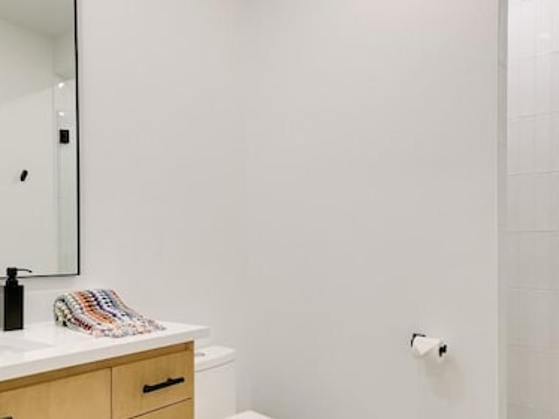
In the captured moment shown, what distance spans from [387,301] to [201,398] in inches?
33.7

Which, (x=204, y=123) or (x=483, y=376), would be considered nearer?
(x=483, y=376)

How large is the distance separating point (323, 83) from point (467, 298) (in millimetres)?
1170

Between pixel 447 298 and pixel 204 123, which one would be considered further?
pixel 204 123

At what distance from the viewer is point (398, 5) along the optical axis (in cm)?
206

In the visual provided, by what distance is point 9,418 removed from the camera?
104 centimetres

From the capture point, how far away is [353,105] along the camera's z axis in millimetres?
2160

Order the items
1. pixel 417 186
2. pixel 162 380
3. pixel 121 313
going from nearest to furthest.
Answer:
pixel 162 380
pixel 121 313
pixel 417 186

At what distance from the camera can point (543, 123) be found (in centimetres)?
251

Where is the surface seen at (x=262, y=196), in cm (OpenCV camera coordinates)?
(-8, -6, 245)

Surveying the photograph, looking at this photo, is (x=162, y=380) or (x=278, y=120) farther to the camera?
(x=278, y=120)

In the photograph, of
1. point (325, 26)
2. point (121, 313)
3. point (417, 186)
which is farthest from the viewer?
point (325, 26)

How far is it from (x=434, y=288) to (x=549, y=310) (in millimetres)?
1002

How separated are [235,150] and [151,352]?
132cm

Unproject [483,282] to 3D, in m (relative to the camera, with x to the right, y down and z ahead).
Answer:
(0.78, 0.28, 1.74)

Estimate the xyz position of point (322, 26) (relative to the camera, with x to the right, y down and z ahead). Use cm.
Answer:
(21, -84, 230)

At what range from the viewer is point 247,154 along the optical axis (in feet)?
8.24

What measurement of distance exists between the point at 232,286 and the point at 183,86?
3.16ft

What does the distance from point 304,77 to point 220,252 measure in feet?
3.05

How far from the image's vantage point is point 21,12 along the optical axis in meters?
1.75

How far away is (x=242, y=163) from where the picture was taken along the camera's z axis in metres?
2.50

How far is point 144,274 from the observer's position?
6.53 ft

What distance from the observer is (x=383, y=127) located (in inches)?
81.2
